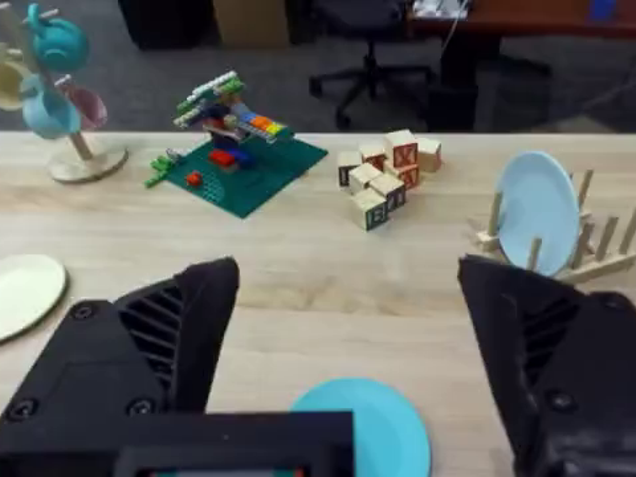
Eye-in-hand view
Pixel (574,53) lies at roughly nine feet from the camera.
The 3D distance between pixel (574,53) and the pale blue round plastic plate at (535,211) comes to ten feet.
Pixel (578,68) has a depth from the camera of nine feet.
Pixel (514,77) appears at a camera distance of nine feet.
